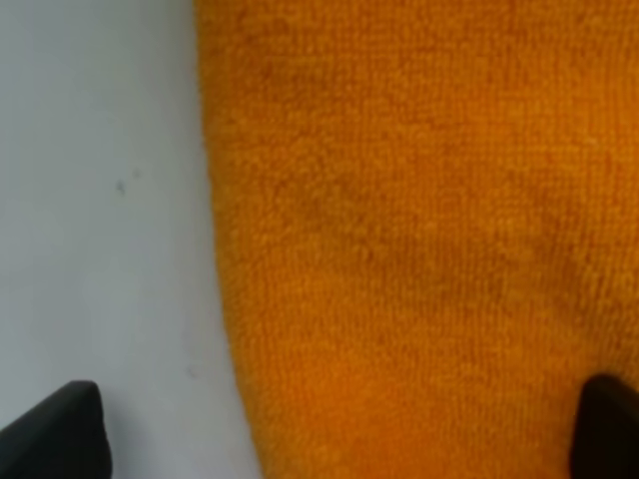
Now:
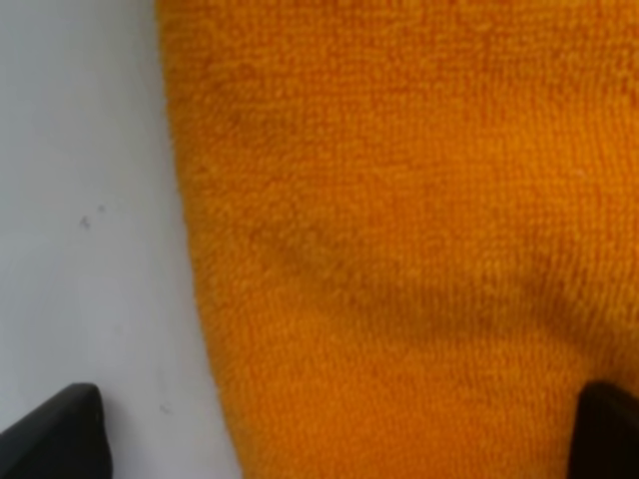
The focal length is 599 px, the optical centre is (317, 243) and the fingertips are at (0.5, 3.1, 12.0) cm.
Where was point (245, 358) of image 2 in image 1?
[258, 314]
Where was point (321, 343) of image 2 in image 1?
[333, 306]
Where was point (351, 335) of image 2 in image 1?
[364, 298]
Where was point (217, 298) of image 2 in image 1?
[236, 252]
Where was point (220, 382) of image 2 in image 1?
[232, 337]
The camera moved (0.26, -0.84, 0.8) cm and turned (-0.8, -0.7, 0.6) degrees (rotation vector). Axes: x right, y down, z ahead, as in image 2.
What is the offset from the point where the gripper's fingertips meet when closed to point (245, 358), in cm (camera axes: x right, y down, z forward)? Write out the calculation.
Match in image 1: (258, 314)
Lens distortion: small
Without the rotation = (258, 314) rotated by (0.8, 0.7, -0.6) degrees = (266, 306)
Parallax in y = 306 − 358 = -52 px
Pixels from centre = 306 − 243 = 63 px
Depth = (focal length × move down − pixels from centre × move ahead) / parallax = (599 × (-0.84) − 63 × 0.8) / (-52) = (-503.16 − 50.4) / (-52) = -553.56 / (-52) = 10.6 cm
Right of the camera = (x − centre x) × depth / focal length = (245 − 317) × 10.6 / 599 = -1.3 cm
Down from the camera = (y − centre y) × depth / focal length = (358 − 243) × 10.6 / 599 = 2.0 cm
From the fingertips = (right, down, depth) − fingertips = (-1.3, 2.0, 10.6) − (0.5, 3.1, 12.0) = (-1.8, -1.1, -1.4) cm
Would the fingertips close on that exact spot? maybe
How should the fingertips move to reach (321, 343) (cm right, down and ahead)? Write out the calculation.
Match in image 1: (333, 306)
Lens distortion: small
Without the rotation = (333, 306) rotated by (0.8, 0.7, -0.6) degrees = (341, 297)
Parallax in y = 297 − 343 = -46 px
Pixels from centre = 297 − 243 = 54 px
Depth = (focal length × move down − pixels from centre × move ahead) / parallax = (599 × (-0.84) − 54 × 0.8) / (-46) = (-503.16 − 43.2) / (-46) = -546.36 / (-46) = 11.9 cm
Right of the camera = (x − centre x) × depth / focal length = (321 − 317) × 11.9 / 599 = 0.1 cm
Down from the camera = (y − centre y) × depth / focal length = (343 − 243) × 11.9 / 599 = 2.0 cm
From the fingertips = (right, down, depth) − fingertips = (0.1, 2.0, 11.9) − (0.5, 3.1, 12.0) = (-0.4, -1.1, -0.1) cm
Would the fingertips close on that exact spot? maybe
